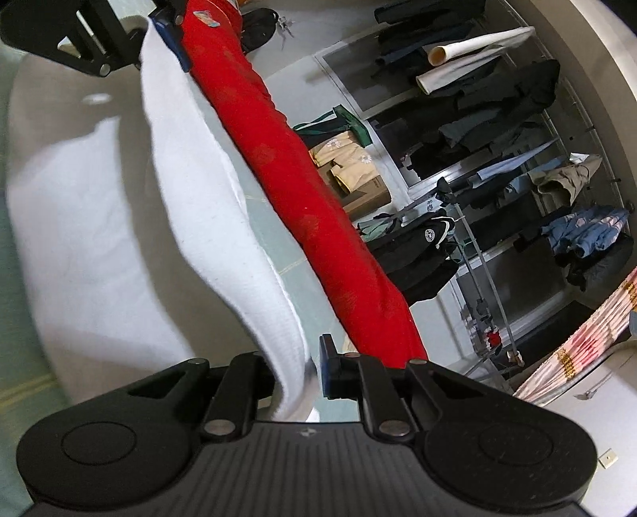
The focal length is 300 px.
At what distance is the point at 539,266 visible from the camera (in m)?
2.166

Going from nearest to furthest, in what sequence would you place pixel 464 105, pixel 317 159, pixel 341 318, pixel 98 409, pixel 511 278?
1. pixel 98 409
2. pixel 341 318
3. pixel 464 105
4. pixel 317 159
5. pixel 511 278

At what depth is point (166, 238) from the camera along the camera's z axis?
0.242 metres

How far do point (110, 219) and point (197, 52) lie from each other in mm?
727

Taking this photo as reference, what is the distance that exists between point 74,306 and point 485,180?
7.466 feet

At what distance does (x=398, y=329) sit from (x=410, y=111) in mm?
2233

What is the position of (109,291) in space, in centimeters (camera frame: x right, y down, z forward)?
(-13.3, 1.1, 16.6)

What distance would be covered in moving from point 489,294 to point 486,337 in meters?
0.370

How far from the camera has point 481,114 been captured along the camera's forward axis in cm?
150.1

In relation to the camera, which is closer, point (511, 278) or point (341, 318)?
point (341, 318)

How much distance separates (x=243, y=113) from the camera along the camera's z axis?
63.2 centimetres

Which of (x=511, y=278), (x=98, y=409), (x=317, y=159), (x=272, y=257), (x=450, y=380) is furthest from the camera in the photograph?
(x=511, y=278)

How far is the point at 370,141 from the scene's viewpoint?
1.699m

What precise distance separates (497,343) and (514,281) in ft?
1.990

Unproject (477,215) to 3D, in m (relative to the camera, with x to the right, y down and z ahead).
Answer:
(1.457, -0.520, 2.244)

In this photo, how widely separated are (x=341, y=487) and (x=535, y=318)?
122.63 inches

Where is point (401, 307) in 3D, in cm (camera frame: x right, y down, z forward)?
(25.7, 8.9, 80.4)

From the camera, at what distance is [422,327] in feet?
7.989

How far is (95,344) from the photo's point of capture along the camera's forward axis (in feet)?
0.456

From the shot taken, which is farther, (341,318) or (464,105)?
(464,105)

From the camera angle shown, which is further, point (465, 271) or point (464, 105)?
point (465, 271)

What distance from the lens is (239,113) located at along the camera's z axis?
2.066 ft

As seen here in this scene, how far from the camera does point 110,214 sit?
0.192 meters
